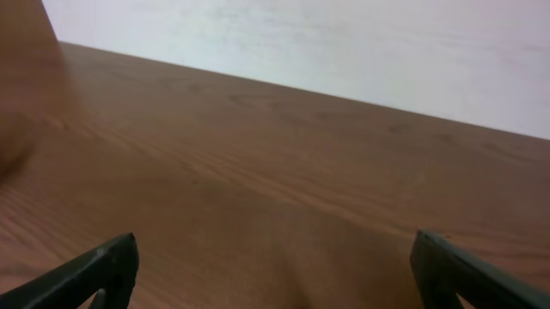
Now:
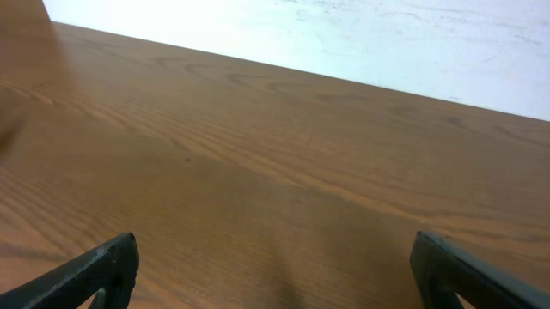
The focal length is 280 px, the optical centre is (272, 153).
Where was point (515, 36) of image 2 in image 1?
[501, 58]
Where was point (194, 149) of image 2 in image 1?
[199, 170]
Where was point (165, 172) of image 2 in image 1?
[172, 194]
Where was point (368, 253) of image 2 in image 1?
[365, 271]
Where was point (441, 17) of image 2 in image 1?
[432, 40]
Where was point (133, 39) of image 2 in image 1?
[138, 60]
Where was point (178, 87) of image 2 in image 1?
[182, 107]
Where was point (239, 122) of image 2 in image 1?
[241, 142]
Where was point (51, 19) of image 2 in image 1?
[58, 39]
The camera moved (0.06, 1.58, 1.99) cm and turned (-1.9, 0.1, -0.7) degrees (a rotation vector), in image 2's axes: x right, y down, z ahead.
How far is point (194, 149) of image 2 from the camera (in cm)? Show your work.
Same point in image 1: (199, 170)
Lens distortion: small
Corrected for the turn = (199, 170) rotated by (1.9, -0.1, 0.7) degrees = (198, 160)
Disparity in y = 160 - 149 = 11 px
Pixels from centre = 160 - 153 = 7 px
Depth = (focal length * move down - pixels from centre * move ahead) / disparity = (280 * 1.58 - 7 * 1.99) / 11 = (442.4 - 13.93) / 11 = 428.47 / 11 = 39.0 cm
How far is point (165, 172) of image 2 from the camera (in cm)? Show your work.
Same point in image 1: (172, 194)
Lens distortion: small
Corrected for the turn = (172, 194) rotated by (1.9, -0.1, 0.7) degrees = (171, 183)
Disparity in y = 183 - 172 = 11 px
Pixels from centre = 183 - 153 = 30 px
Depth = (focal length * move down - pixels from centre * move ahead) / disparity = (280 * 1.58 - 30 * 1.99) / 11 = (442.4 - 59.7) / 11 = 382.7 / 11 = 34.8 cm
